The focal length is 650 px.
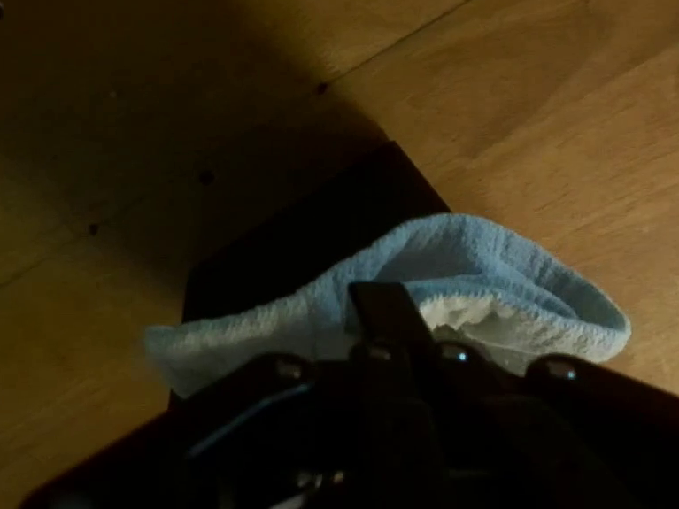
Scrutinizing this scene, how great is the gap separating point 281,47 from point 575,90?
0.154m

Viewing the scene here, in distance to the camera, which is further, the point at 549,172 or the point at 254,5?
the point at 549,172

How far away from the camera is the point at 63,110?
315 mm

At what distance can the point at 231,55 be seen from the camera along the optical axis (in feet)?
1.036

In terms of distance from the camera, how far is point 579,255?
0.398 m

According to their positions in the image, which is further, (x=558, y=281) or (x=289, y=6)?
(x=289, y=6)

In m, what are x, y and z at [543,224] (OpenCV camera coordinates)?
(0.114, -0.017, 0.385)

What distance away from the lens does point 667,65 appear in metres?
0.352

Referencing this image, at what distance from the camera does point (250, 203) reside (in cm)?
35.4

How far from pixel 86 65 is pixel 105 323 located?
15.2 cm

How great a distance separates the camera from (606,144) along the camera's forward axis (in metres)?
0.368

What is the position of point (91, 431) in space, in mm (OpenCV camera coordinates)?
(-162, 116, 411)

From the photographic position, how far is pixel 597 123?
0.361 metres

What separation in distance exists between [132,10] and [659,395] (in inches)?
10.80

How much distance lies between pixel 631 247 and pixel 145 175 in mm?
281

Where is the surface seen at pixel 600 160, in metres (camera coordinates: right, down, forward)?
(0.140, -0.051, 0.372)

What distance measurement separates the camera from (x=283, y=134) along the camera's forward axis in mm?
338

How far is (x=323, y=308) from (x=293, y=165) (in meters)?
0.186

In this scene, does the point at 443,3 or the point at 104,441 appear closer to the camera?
the point at 443,3

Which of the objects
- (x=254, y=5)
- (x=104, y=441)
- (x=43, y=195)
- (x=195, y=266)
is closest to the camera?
(x=254, y=5)

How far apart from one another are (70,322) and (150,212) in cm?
8.9

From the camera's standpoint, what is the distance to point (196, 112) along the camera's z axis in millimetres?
326

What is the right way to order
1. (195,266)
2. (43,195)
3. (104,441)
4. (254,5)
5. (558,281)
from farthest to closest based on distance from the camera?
(104,441) > (195,266) > (43,195) > (254,5) > (558,281)
